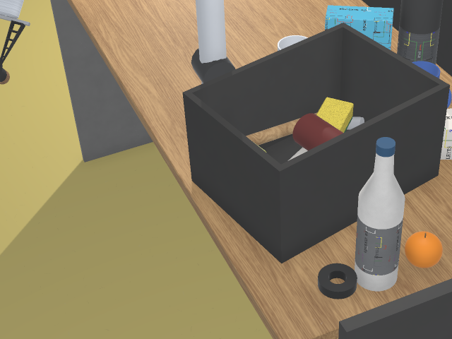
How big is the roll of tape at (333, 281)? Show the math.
Real size: about 6.8 cm
Opposite edges: (318, 281), (357, 281)
Apparent size = 357 - 318 = 39 px
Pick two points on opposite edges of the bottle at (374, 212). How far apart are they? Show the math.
Real size: about 7.4 cm
Opposite edges: (357, 211), (402, 216)
Apparent size = sqrt((402 - 357)^2 + (216 - 211)^2) = 45 px
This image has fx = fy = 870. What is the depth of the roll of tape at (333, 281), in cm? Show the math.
Distance = focal length * real size / apparent size = 870 * 6.8 / 39 = 151.7 cm
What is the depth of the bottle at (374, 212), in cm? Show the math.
Distance = focal length * real size / apparent size = 870 * 7.4 / 45 = 143.1 cm
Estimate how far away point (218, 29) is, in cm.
178.9
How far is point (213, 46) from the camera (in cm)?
180.9
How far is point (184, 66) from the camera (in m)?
2.13
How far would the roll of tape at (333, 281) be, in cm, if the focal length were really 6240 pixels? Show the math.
Distance = focal length * real size / apparent size = 6240 * 6.8 / 39 = 1088.0 cm
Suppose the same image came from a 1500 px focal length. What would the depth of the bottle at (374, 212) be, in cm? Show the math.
Distance = focal length * real size / apparent size = 1500 * 7.4 / 45 = 246.7 cm
